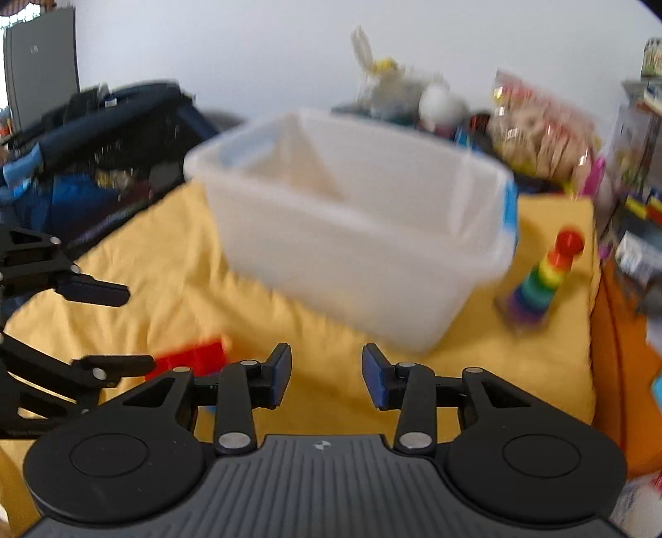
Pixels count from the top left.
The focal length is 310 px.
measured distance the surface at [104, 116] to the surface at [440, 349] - 24.2 inches.
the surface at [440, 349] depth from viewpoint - 10.6 inches.
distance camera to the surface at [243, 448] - 2.1 inches.
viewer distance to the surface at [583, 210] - 12.2 inches.
